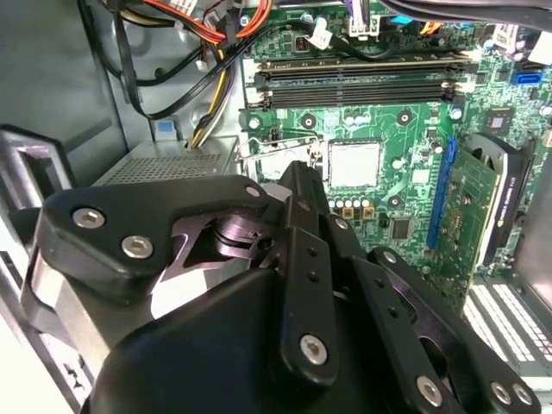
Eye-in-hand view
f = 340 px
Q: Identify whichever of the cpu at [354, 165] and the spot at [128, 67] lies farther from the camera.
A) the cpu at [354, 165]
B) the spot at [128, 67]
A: A)
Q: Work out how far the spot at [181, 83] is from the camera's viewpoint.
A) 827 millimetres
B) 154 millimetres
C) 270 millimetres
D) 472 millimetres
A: C)
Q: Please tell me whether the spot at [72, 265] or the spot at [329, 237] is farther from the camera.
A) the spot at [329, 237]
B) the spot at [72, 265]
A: A)
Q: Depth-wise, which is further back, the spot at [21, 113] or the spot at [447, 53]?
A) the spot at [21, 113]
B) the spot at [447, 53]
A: B)
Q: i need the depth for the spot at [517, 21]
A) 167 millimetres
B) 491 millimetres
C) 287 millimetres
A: A)
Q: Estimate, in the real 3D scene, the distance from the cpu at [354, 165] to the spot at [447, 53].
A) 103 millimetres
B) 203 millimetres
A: A)
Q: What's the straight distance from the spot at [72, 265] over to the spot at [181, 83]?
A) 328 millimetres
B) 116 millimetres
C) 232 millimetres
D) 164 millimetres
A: C)
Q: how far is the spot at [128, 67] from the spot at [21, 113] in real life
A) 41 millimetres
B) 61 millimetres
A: B)
